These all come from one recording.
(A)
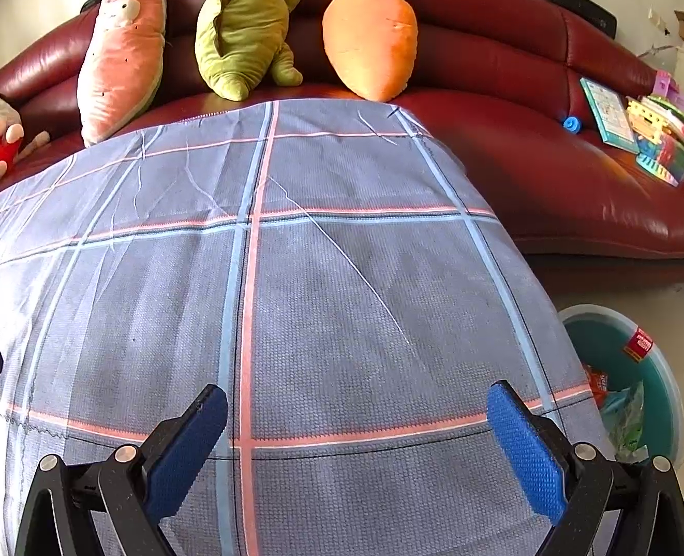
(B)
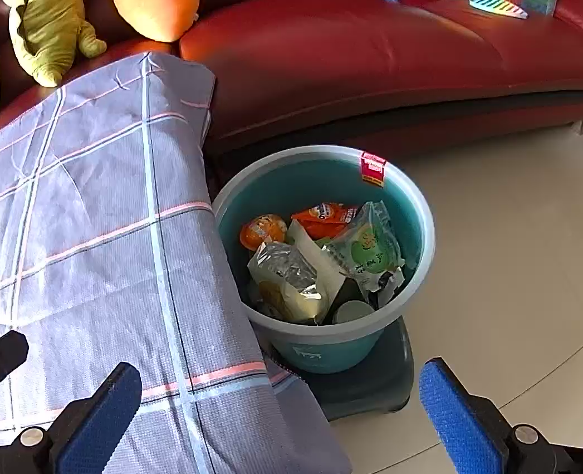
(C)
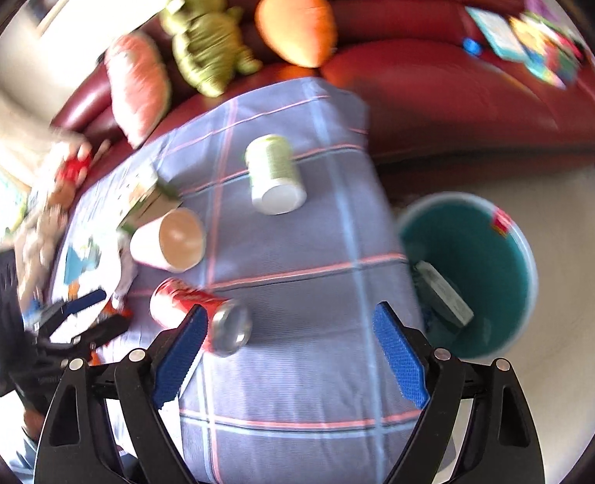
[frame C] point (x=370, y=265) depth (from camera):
218 mm
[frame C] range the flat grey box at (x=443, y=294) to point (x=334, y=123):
353 mm
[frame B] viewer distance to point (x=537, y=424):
530 mm
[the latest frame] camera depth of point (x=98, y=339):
117 mm
